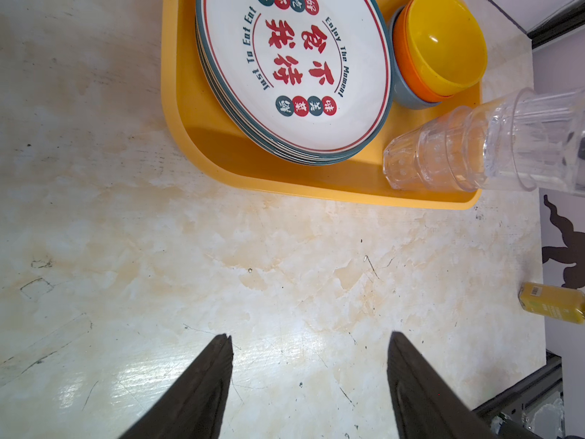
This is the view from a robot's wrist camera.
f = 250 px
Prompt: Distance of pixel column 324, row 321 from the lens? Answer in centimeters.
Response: 27.1 cm.

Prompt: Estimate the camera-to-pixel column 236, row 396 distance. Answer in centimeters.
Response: 23.0 cm.

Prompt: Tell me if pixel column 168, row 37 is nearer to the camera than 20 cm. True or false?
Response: True.

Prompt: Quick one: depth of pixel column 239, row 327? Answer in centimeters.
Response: 23.1 cm.

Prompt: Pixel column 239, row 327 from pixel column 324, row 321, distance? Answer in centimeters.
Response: 9.4 cm.

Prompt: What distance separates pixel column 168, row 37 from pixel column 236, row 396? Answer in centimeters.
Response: 26.3 cm.

